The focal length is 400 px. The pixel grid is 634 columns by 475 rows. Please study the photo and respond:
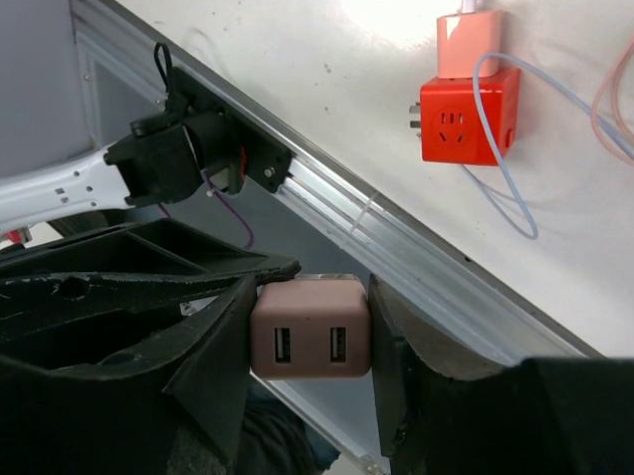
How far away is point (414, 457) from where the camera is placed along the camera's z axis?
0.074 m

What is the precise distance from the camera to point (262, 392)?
3.709ft

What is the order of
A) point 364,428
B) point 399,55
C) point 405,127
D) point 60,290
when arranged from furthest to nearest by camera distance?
point 364,428 → point 405,127 → point 399,55 → point 60,290

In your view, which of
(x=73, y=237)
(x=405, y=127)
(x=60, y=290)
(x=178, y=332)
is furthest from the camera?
(x=405, y=127)

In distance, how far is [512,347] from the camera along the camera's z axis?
17.03 inches

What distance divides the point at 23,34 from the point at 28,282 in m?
0.568

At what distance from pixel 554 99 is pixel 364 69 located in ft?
0.533

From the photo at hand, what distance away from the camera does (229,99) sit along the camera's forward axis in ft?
1.534

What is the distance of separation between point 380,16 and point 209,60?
0.741 ft

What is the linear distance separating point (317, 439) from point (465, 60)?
108.5 centimetres

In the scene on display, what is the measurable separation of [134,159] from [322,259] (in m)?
0.258

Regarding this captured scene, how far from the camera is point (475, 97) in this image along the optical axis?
0.264 m

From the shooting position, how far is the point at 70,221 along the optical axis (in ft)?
2.888

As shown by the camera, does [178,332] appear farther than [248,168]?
No

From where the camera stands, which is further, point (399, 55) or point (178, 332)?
point (399, 55)

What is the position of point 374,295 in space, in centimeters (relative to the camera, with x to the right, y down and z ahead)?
(1.8, 1.8, 12.5)

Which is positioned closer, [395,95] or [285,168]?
[395,95]

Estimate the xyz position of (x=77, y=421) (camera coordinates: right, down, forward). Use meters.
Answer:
(-0.030, 0.023, 0.049)

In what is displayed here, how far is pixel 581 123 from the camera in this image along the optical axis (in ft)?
0.947

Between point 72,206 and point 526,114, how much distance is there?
0.440 meters

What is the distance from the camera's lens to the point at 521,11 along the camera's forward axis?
27.4 cm

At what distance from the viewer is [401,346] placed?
0.081 m

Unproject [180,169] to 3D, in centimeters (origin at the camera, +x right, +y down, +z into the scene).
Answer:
(-14.1, -7.0, 40.8)
